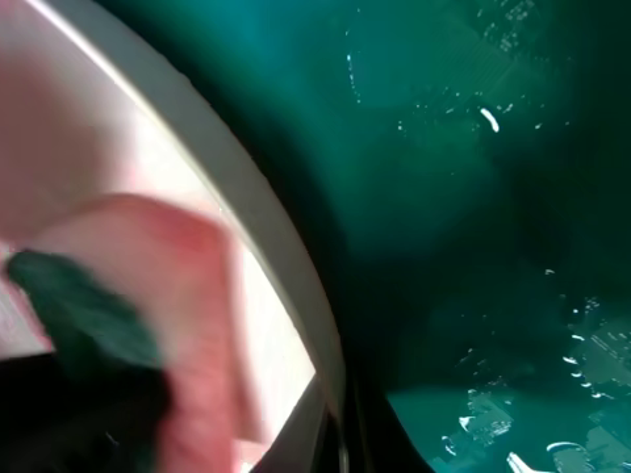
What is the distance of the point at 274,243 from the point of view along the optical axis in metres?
0.08

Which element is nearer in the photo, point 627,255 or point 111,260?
point 627,255

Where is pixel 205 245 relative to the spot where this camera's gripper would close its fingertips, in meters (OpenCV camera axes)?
(-0.030, -0.033, 0.004)

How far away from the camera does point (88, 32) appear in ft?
0.26

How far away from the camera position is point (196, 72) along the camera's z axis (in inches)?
3.23

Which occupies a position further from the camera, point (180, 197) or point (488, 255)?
point (180, 197)

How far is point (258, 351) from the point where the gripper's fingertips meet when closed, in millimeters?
23

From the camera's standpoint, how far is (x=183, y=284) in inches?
4.07

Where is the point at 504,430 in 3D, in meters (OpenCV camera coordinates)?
(0.039, 0.040, 0.086)

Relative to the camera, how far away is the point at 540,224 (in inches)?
2.52

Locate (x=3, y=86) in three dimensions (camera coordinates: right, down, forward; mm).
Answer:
(-72, -35, 103)

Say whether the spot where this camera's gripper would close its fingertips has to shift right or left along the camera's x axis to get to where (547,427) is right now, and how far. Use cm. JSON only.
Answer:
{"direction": "right", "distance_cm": 4.0}

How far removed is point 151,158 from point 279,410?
6.9cm

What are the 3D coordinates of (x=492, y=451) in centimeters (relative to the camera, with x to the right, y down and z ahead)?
(3.8, 4.6, 9.0)

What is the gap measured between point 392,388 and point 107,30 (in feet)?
0.30

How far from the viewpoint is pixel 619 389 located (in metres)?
0.07

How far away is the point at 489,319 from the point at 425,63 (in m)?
0.05

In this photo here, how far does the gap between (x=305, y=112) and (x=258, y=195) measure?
0.059 ft

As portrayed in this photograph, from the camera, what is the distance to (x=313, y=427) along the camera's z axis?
0.07m

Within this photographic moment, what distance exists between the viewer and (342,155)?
7.5cm

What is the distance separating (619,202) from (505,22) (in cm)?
3.0

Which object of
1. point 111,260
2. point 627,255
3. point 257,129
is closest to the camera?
point 627,255

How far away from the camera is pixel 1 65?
10.0cm

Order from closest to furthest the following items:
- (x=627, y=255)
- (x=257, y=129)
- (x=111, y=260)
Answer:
(x=627, y=255) → (x=257, y=129) → (x=111, y=260)

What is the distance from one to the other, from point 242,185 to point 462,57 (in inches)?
1.71

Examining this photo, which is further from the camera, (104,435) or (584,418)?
(104,435)
